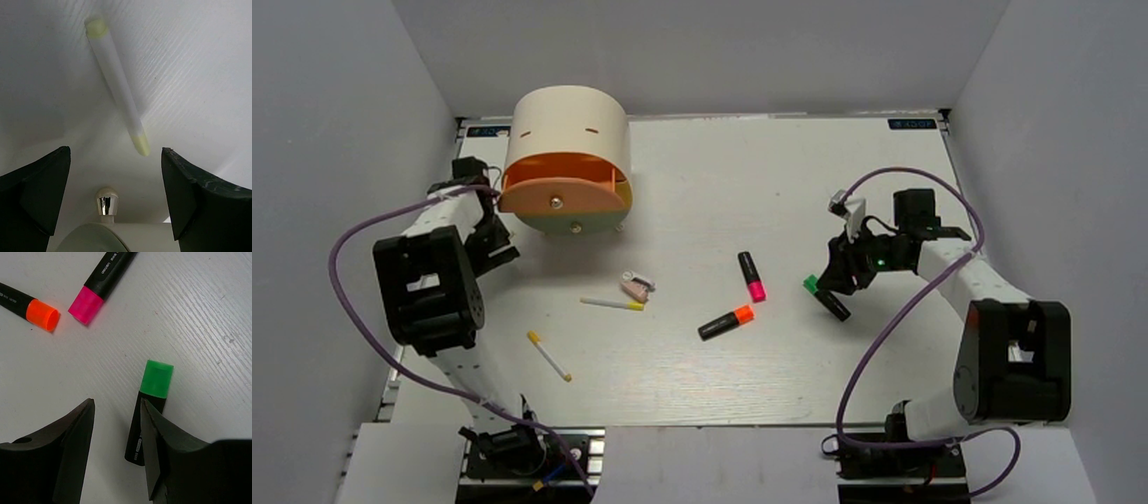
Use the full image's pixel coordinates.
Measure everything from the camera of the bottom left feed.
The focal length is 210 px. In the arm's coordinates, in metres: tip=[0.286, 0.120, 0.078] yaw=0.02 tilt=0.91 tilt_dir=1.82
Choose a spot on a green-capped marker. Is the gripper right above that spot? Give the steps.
Green-capped marker: at (155, 378)
Where the gripper would land: (138, 396)
Gap right in the image ≈ 0.020 m
Gap up in the image ≈ 0.019 m
Image right, in the arm's axes = (cos(yaw), sin(yaw)) = (cos(0.02), sin(0.02)) = (1.000, 0.020)
Image up, in the arm's axes = (-sin(yaw), cos(yaw)) = (-0.020, 1.000)
Move = gap right · image right + gap up · image up = 0.020 · (1.000, 0.020) + 0.019 · (-0.020, 1.000) = (0.020, 0.019) m
Target = tip + move = (0.286, 0.120) + (0.020, 0.019) = (0.306, 0.139) m
Length of the move = √(0.020² + 0.019²) = 0.028 m
Lined up (within 0.02 m)? 0.028 ≥ 0.02, so no
